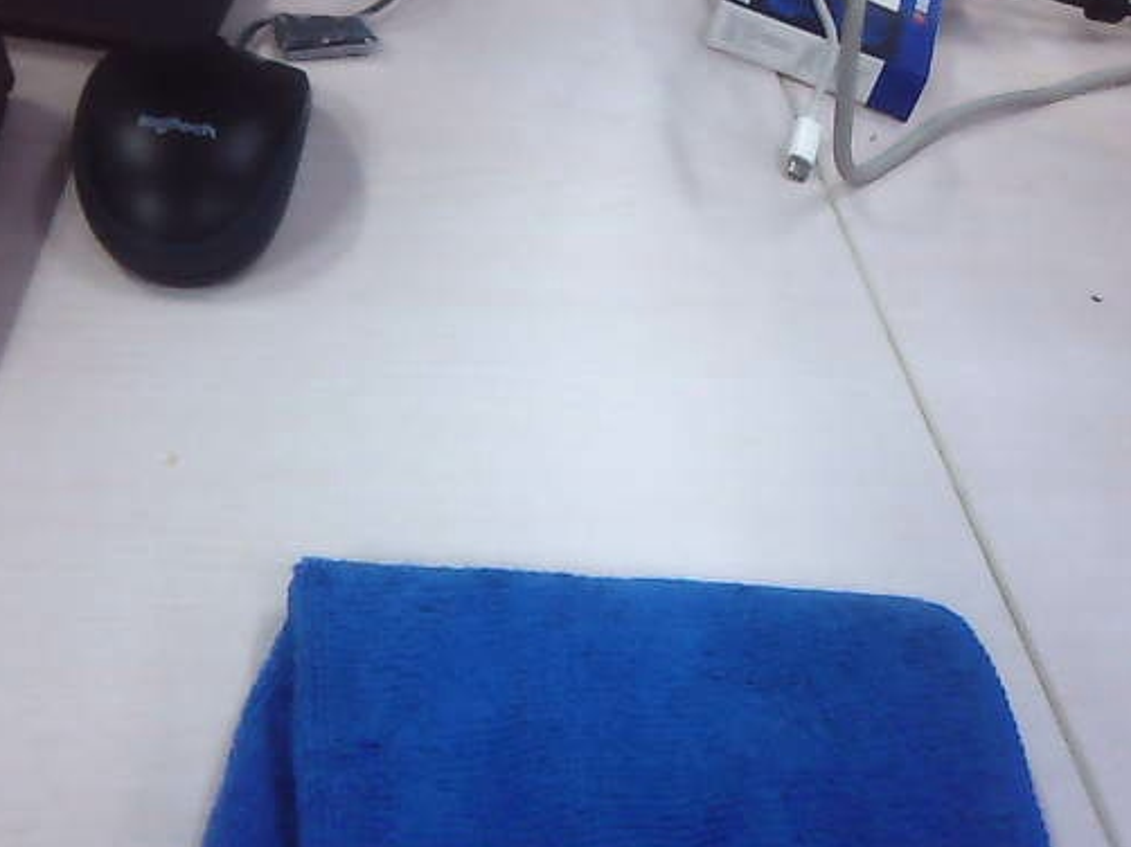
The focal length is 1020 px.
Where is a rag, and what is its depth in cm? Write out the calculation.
Position in the image: (622, 807)
Opposite edges: (224, 783), (1032, 783)
Size in the image = 1032 - 224 = 808 px
Real size ≈ 16.8 cm
Distance from the camera = focal length * real size / size in the image = 1020 * 16.8 / 808 = 21.2 cm
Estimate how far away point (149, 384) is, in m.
0.268
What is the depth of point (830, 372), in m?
0.334
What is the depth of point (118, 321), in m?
0.279
